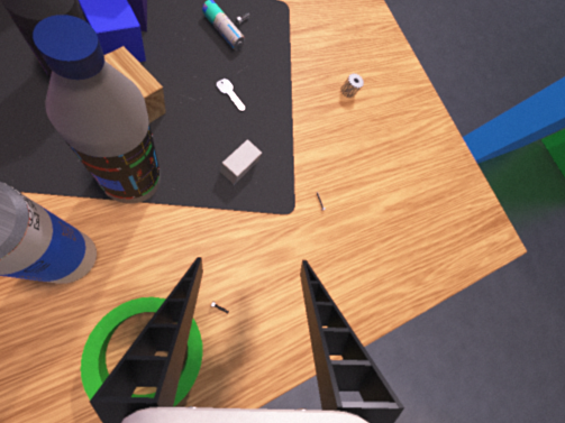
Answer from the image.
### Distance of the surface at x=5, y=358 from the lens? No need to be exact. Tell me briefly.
That's 21 cm.

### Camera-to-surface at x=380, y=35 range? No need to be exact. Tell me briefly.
Its depth is about 51 cm.

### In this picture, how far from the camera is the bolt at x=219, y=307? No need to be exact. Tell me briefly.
That's 28 cm.

